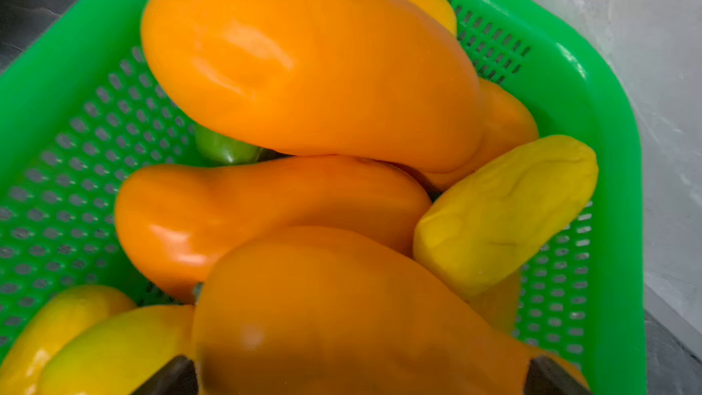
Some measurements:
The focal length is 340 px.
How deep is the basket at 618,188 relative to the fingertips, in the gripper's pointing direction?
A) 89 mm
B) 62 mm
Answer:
A
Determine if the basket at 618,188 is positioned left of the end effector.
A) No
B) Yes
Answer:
A
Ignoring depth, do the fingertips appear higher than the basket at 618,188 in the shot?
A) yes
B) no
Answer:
B
